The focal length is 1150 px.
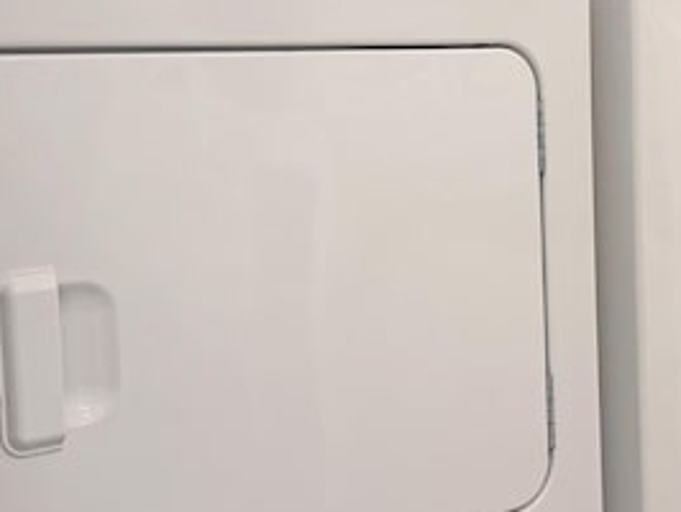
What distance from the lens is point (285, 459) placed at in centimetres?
103

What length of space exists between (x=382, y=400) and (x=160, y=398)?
0.70 ft

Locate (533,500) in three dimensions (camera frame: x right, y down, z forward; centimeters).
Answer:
(20, 25, 117)

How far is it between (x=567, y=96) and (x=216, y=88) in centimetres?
37

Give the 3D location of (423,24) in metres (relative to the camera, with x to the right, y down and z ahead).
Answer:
(0.08, -0.21, 1.04)

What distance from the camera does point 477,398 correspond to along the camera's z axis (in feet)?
3.67

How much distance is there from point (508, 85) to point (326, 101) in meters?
0.20

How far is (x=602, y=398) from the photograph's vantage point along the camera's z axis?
127 centimetres

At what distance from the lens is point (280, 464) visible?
1028 mm

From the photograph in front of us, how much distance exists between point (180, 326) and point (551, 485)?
0.44 metres

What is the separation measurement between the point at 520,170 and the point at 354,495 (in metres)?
0.34

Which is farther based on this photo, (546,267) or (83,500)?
(546,267)

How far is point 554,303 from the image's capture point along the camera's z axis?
3.81 ft

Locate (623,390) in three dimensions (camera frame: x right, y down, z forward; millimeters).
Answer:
(307, 145, 1236)

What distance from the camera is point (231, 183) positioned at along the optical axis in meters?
0.98

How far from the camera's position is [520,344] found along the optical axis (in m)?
1.14

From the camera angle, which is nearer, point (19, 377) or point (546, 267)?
point (19, 377)

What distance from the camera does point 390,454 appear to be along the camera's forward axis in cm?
108

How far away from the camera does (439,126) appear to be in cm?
107

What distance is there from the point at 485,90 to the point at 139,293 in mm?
375

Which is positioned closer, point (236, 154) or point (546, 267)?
point (236, 154)
